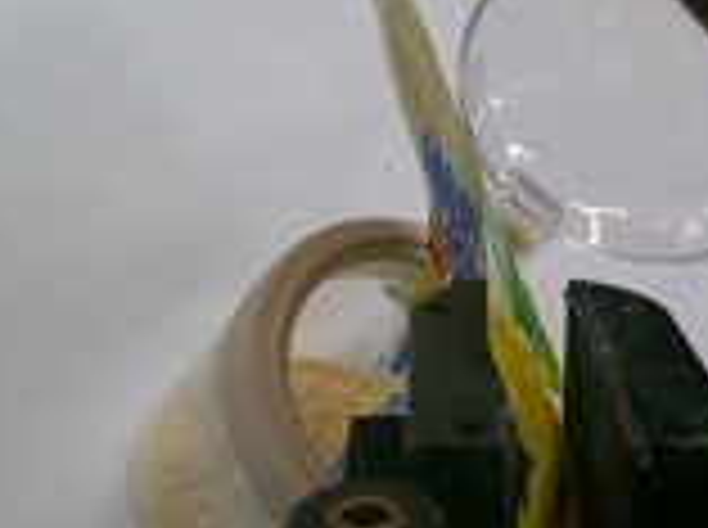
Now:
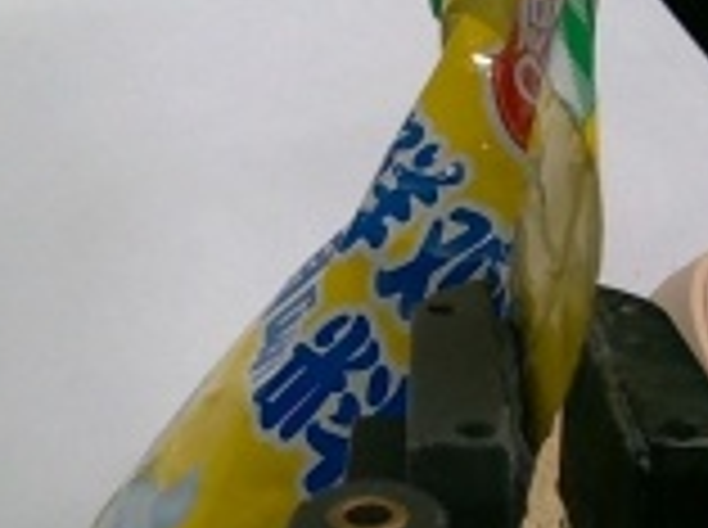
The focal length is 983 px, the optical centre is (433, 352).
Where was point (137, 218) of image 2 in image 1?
out of view
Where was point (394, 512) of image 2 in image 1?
on the gripper
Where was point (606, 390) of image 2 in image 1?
on the gripper
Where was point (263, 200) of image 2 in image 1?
out of view
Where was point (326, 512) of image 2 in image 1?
on the gripper
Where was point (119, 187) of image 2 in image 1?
out of view
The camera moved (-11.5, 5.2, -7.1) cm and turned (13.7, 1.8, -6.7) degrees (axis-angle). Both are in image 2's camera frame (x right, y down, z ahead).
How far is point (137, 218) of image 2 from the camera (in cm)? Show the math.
In image 1: out of view, so can't triangulate
Estimated depth ≈ 29.5 cm
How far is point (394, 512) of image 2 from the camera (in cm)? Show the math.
In image 1: it moves with the camera, so can't triangulate
Estimated depth ≈ 7.5 cm
